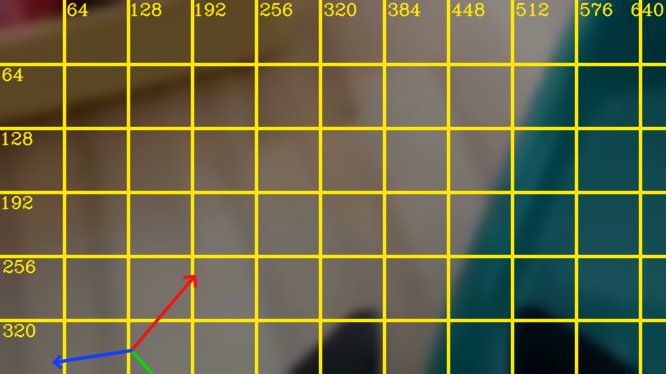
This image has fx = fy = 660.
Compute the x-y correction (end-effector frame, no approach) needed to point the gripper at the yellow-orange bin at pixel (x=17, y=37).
left 0.08 m, up 0.04 m
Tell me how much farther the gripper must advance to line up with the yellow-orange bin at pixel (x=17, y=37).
0.03 m
